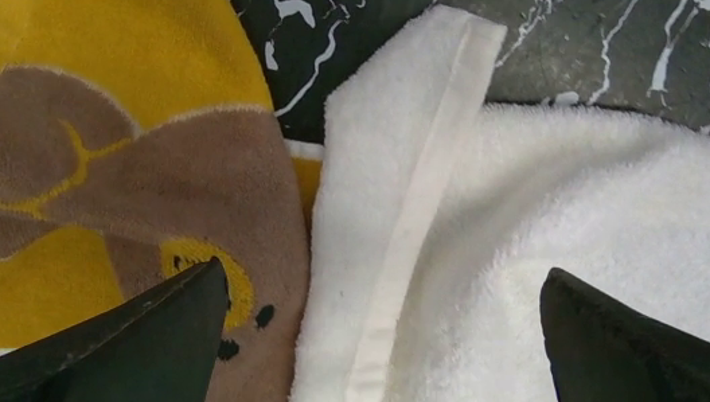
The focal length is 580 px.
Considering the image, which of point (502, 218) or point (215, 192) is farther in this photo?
point (502, 218)

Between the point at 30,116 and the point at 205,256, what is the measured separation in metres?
0.08

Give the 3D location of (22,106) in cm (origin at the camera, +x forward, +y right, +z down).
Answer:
(21.6, -12.0, -3.4)

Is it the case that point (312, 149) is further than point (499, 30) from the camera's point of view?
Yes

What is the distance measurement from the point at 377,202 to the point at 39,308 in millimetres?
147

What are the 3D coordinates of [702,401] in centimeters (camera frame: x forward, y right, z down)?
(6.9, 4.3, 2.5)

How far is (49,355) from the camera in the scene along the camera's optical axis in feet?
0.30

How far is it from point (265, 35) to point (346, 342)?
0.409 ft

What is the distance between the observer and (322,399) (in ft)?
0.77

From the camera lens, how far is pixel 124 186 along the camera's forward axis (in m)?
0.21

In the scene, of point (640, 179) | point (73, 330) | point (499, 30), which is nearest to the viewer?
point (73, 330)

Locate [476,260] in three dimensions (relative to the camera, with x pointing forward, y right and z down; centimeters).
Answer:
(23.2, 4.9, 2.4)

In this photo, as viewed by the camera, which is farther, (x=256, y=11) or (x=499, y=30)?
(x=256, y=11)

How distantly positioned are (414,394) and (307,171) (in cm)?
10.2

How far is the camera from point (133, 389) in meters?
0.10

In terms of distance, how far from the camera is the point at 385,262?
0.23 m

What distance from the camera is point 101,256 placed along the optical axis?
0.748 ft

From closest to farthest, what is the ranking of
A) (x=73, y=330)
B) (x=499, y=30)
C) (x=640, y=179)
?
(x=73, y=330) < (x=499, y=30) < (x=640, y=179)

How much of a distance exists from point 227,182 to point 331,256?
0.157ft

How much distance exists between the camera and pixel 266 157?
0.22 meters

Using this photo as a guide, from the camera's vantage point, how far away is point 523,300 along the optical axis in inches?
9.57

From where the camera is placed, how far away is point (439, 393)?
237mm
